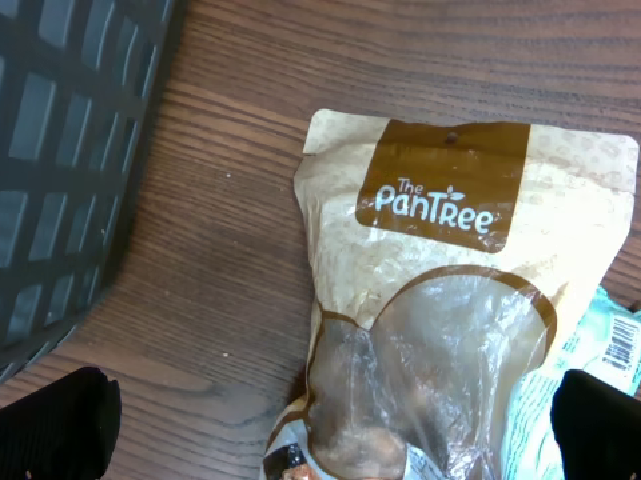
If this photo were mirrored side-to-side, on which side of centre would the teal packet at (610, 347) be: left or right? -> left
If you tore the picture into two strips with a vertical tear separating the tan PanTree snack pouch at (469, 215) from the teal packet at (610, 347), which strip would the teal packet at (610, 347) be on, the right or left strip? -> right
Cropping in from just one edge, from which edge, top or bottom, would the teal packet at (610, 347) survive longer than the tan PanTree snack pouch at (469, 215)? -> top
